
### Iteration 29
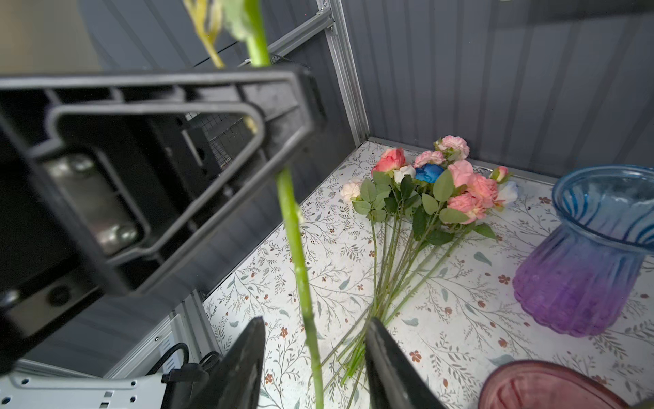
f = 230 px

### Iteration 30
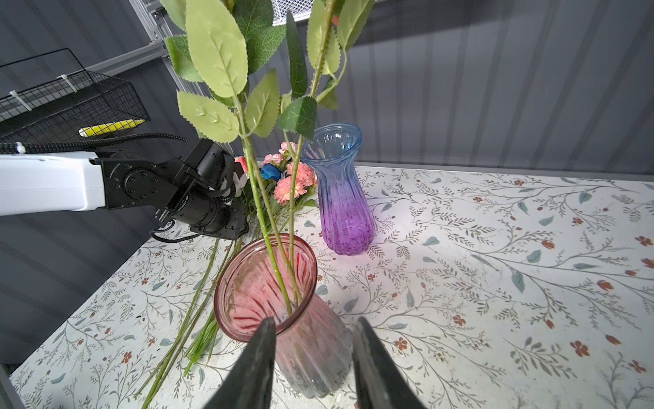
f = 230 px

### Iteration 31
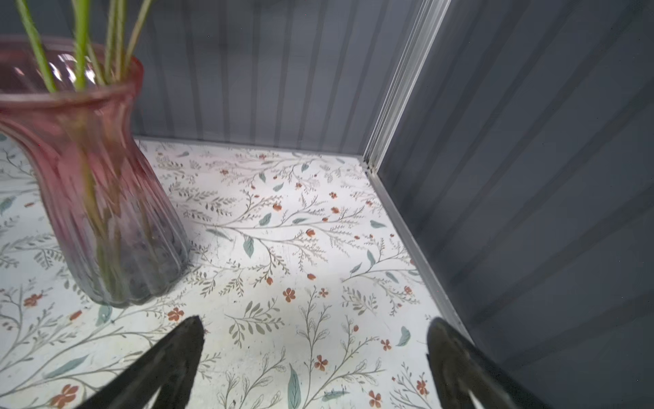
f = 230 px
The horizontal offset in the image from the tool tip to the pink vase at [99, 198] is 6.3 inches left.
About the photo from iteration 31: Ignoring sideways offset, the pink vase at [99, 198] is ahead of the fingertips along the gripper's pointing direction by 3.7 inches.
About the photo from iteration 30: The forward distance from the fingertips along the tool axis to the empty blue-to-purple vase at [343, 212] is 10.7 inches.
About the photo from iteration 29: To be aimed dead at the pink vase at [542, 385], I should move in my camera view down.
